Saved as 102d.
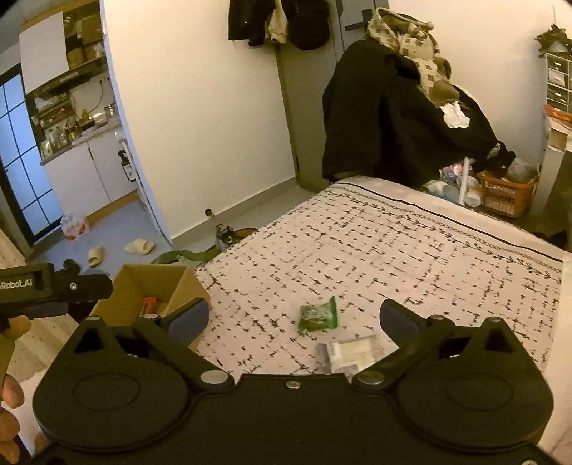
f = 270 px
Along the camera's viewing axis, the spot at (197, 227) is 142.0 centimeters out.
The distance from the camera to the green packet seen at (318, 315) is 34.5 centimeters.
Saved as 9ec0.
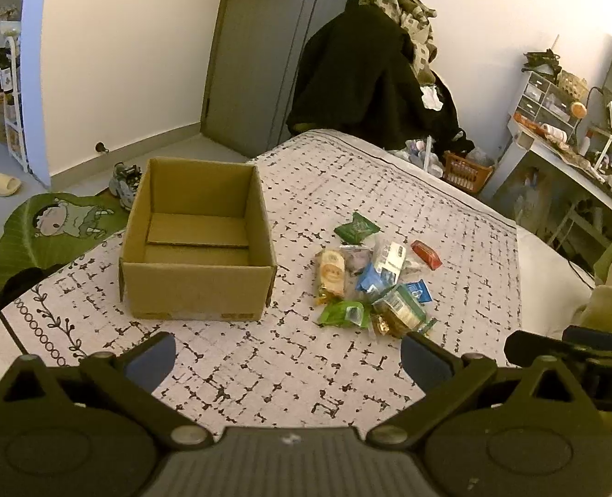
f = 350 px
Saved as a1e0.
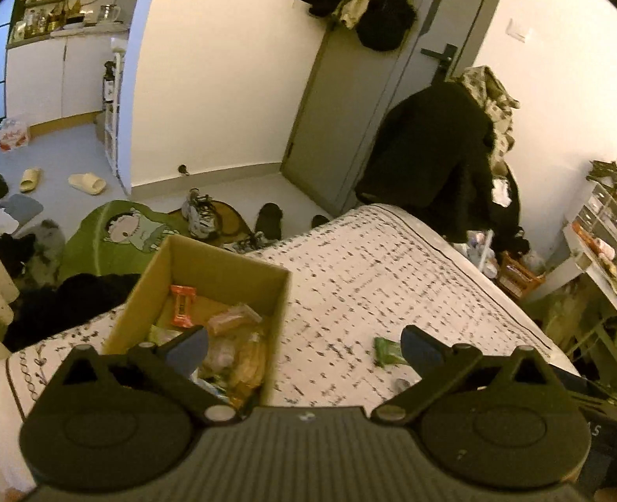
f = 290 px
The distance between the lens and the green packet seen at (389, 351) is 37.2 centimeters.
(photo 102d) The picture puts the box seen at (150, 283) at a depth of 40.5 centimeters.
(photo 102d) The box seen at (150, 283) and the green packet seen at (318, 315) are 28.5 centimeters apart.
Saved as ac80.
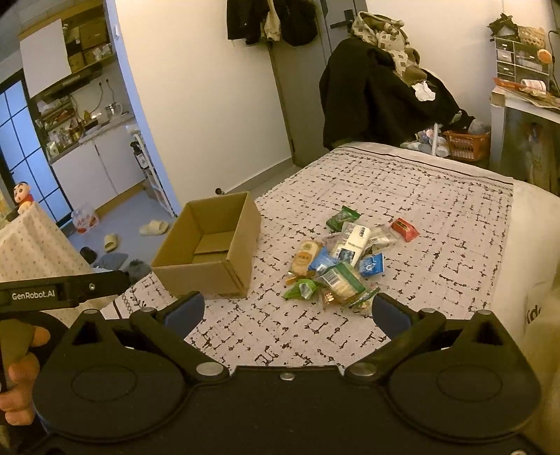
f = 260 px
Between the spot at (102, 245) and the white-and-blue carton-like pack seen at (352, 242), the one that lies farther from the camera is the spot at (102, 245).
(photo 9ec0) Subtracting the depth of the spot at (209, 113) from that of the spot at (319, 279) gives -124.5 centimeters.
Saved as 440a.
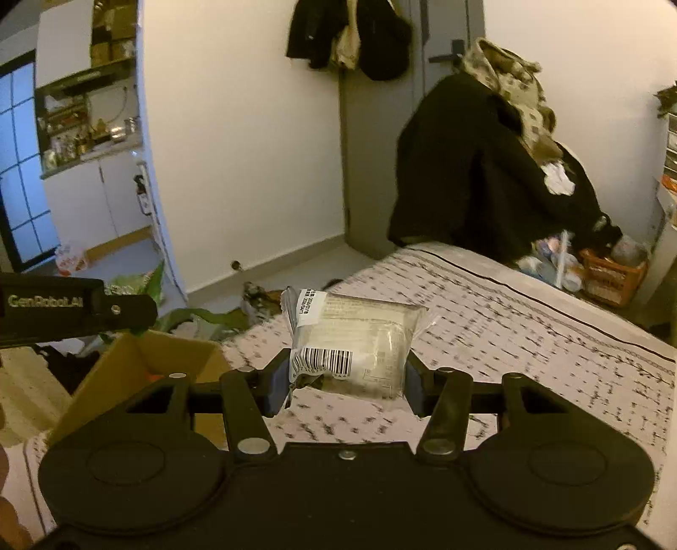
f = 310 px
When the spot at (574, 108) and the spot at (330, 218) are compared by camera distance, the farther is the spot at (330, 218).
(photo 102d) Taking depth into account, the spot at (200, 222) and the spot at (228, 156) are 40.5 centimeters apart.
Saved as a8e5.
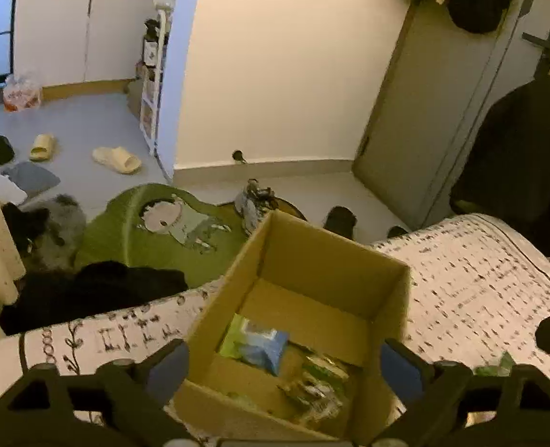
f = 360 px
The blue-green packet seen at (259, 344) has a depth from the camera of 31.9 centimeters.
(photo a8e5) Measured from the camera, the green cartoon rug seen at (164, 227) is 113.1 centimeters away.
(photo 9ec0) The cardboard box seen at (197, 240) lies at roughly 45.5 centimeters from the camera.
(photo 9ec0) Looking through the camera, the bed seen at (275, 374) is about 34.2 centimeters away.
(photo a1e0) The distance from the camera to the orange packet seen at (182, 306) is 33.3 centimeters.
